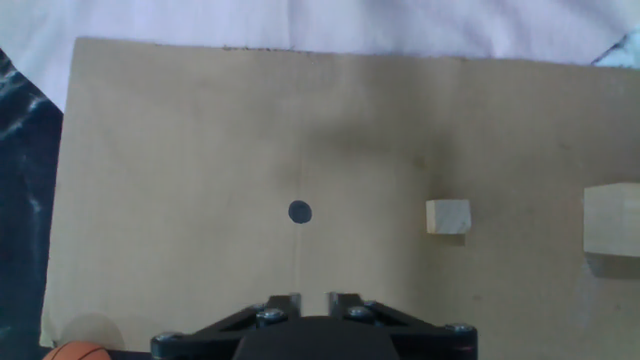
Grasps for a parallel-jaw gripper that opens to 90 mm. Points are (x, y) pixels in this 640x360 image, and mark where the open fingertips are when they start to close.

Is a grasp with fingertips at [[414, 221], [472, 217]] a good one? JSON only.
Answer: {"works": true}

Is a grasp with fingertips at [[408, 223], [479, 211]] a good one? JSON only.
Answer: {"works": true}

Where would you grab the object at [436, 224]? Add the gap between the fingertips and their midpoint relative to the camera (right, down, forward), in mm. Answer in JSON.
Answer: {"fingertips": [[414, 216], [472, 216]], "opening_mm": 53, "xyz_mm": [112, 37, 418]}

